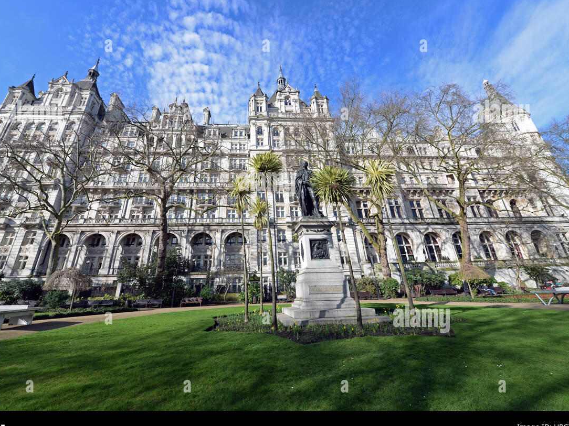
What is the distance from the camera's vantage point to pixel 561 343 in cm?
724

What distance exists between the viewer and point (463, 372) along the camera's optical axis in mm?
5205

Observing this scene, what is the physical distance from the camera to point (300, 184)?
12909mm

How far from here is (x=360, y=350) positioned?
668cm

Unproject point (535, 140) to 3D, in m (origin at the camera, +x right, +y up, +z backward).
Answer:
(28.50, 8.45, -31.06)

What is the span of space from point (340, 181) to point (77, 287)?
71.4 ft

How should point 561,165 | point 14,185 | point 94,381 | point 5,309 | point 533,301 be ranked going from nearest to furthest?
point 94,381 < point 5,309 < point 533,301 < point 14,185 < point 561,165

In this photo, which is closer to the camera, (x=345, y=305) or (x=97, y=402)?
(x=97, y=402)

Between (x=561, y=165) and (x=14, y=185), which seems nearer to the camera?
(x=14, y=185)

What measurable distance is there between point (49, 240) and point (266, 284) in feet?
105

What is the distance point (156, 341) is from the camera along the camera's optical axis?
7350mm

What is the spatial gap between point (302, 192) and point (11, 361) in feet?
36.3

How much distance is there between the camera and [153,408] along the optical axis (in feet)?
11.6

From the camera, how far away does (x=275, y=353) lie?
633cm

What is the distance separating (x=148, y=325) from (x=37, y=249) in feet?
114

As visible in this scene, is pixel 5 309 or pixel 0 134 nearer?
pixel 5 309

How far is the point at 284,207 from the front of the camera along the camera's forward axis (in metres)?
37.0

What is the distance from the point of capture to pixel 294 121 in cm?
4058

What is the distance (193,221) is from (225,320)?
2563 cm

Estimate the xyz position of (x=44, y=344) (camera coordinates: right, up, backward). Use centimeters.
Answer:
(-712, -389, -709)

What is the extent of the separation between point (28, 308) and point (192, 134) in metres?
23.7

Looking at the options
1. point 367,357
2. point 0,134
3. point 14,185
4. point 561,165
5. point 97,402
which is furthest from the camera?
point 0,134
